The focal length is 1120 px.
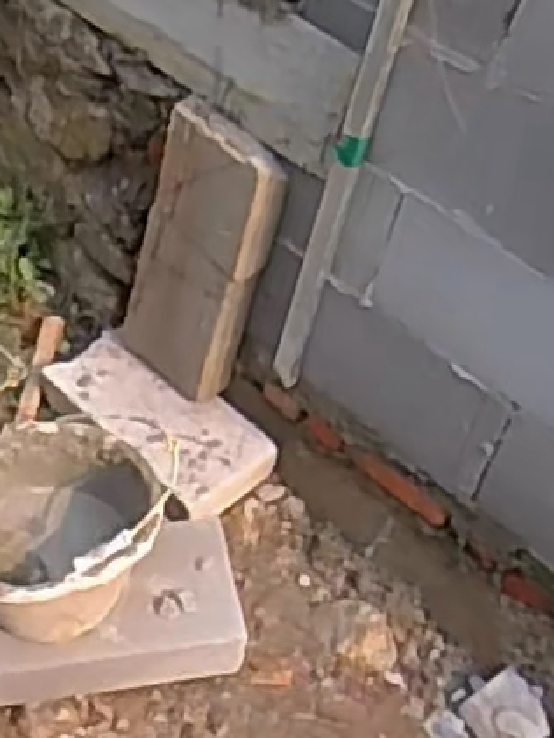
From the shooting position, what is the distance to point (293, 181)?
1628 mm

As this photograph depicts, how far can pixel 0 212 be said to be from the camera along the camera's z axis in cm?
200.7

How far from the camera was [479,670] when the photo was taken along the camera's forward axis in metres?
1.707

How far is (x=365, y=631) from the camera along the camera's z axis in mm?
1697

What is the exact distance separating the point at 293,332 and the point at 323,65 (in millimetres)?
408

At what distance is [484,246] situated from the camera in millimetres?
1470

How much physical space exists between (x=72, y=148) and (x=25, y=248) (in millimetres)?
218

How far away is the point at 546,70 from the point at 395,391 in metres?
0.532

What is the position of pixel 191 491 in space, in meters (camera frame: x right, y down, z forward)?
(-0.133, 0.189, 1.757)

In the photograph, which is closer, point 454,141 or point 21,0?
point 454,141

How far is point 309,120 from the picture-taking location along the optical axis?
155.9 centimetres

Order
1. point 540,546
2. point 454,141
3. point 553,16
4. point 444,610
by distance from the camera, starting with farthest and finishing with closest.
point 444,610
point 540,546
point 454,141
point 553,16

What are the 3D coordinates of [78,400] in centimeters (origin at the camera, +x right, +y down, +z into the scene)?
(-32.6, 5.2, 182.9)

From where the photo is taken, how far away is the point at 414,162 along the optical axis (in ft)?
4.881

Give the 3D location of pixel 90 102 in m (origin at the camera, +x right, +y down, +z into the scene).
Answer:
(-0.313, -0.447, 1.840)

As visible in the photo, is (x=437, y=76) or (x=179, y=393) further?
(x=179, y=393)

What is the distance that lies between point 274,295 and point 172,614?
1.649 feet

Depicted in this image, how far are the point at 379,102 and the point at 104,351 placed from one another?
674 mm

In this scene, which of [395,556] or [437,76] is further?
[395,556]

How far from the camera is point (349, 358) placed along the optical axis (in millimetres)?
1698

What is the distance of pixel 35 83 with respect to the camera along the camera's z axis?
1.889 metres

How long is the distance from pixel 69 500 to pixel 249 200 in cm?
49.9

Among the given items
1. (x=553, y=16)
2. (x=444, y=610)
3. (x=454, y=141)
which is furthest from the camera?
(x=444, y=610)
